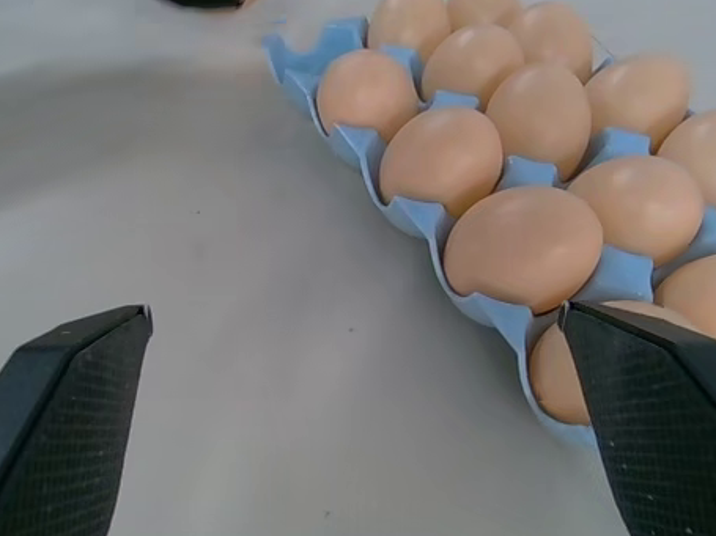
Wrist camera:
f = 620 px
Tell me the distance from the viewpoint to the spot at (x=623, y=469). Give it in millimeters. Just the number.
86
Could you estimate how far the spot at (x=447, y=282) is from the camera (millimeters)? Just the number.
201
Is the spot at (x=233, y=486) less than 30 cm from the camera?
yes
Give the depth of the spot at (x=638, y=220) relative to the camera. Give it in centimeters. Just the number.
19.9
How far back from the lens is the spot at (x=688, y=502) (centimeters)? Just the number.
7.1
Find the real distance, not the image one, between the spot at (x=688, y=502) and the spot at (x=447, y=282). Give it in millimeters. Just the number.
132
